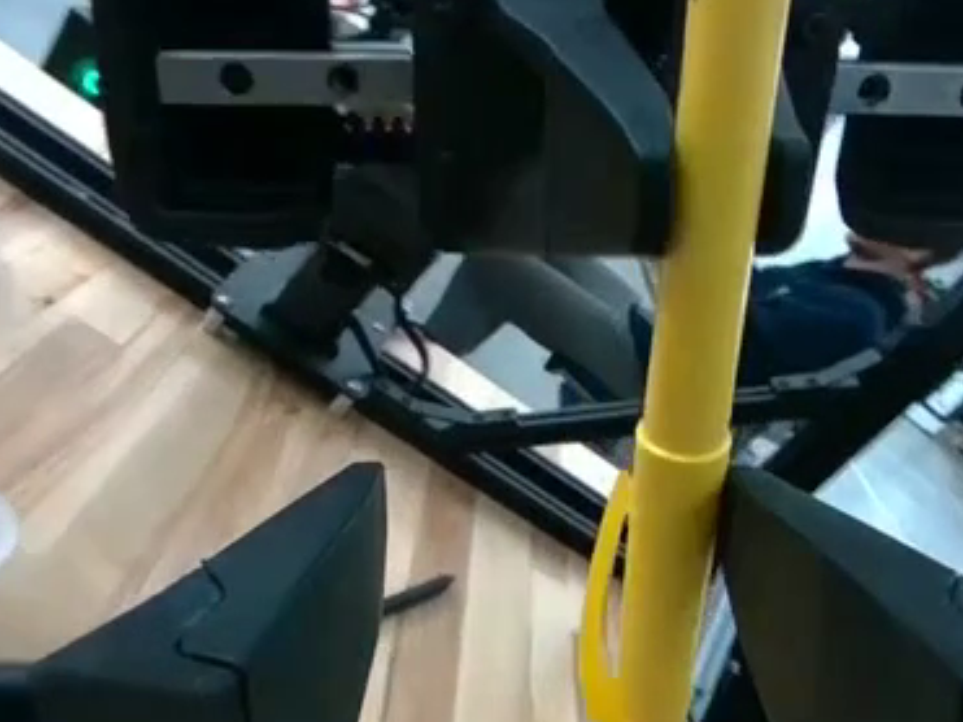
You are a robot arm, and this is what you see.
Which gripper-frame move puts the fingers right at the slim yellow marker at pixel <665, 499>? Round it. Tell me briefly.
Should be 1cm to the right, 1cm up and 1cm back.
